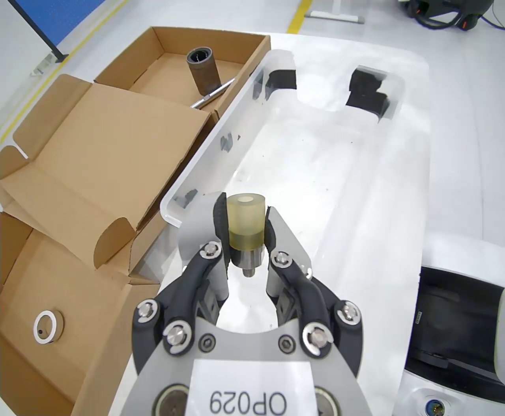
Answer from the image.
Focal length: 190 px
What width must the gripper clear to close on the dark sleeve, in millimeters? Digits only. 51
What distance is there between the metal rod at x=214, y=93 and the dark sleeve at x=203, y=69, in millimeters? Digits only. 47
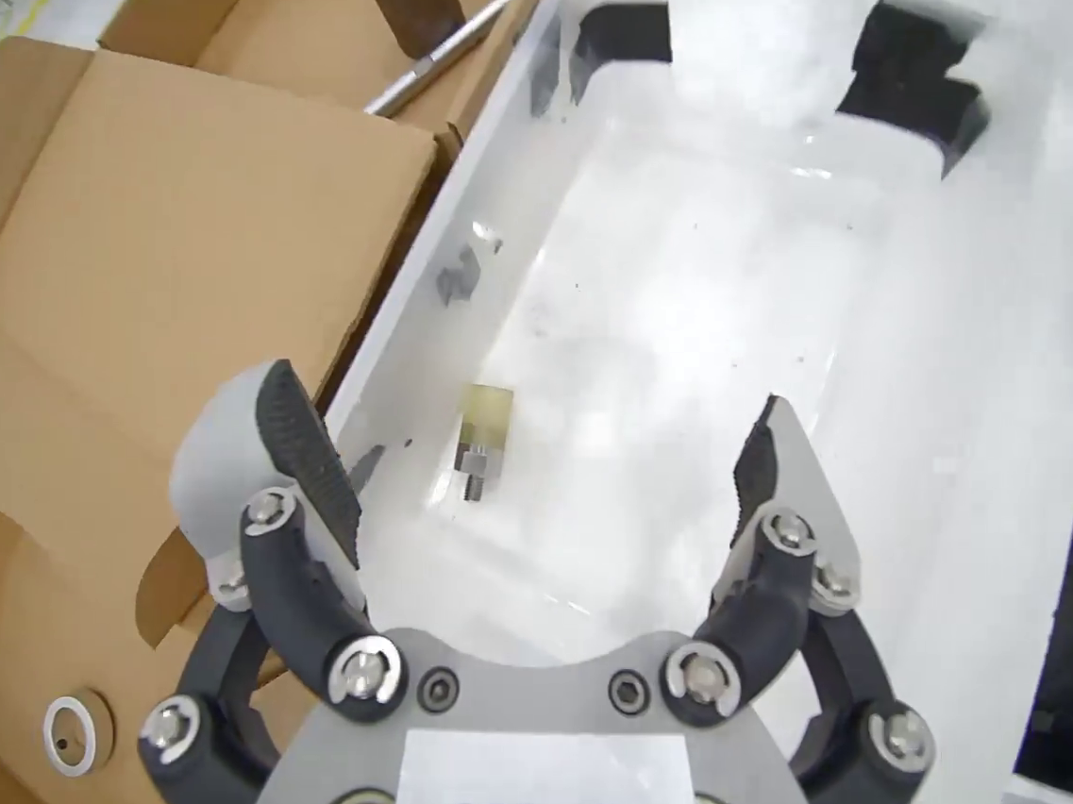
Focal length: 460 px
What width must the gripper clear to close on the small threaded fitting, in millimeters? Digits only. 25
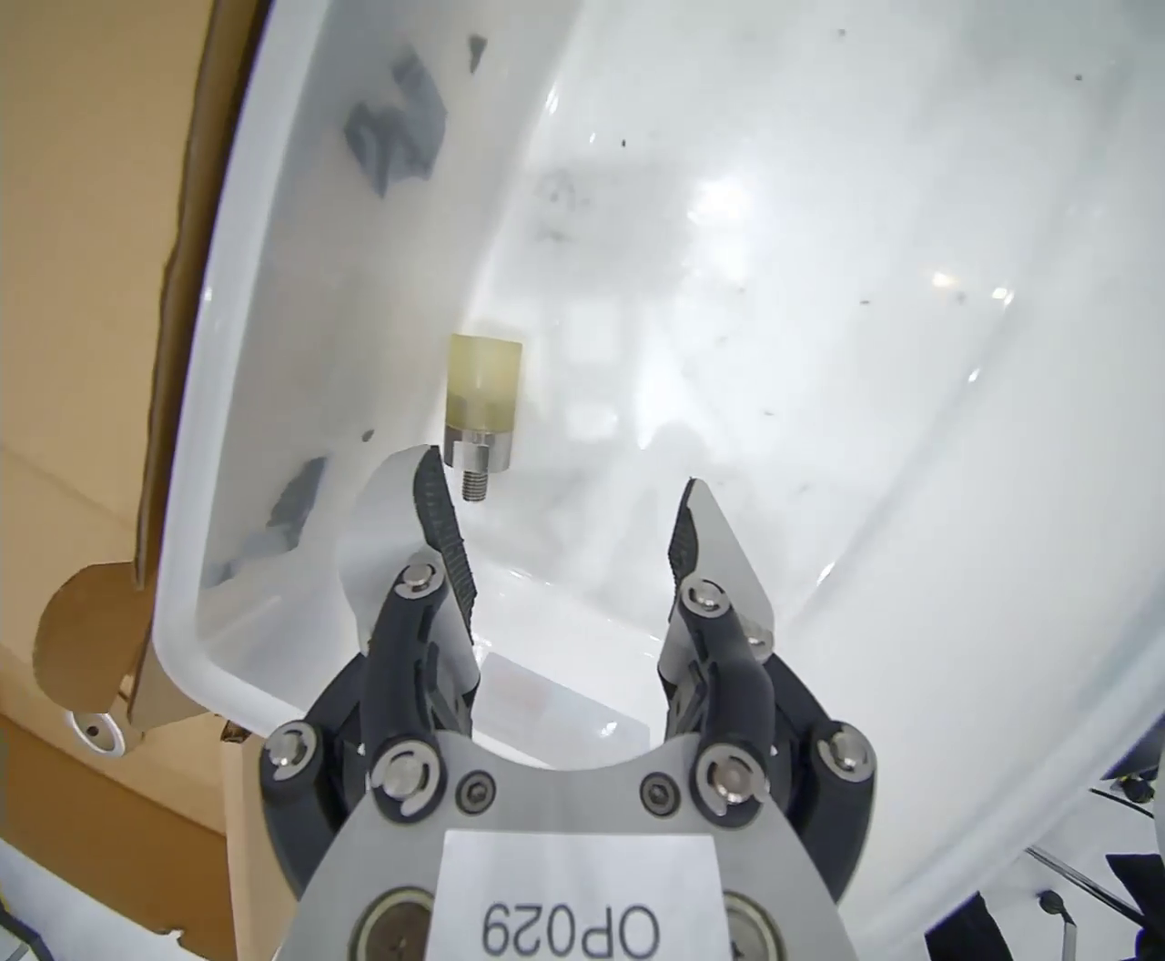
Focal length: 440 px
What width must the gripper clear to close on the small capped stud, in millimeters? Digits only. 24
